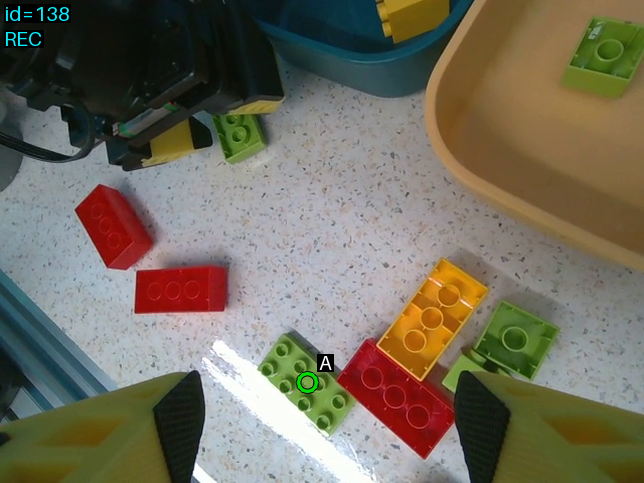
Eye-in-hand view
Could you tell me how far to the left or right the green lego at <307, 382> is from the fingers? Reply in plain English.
From here, 12 millimetres to the left.
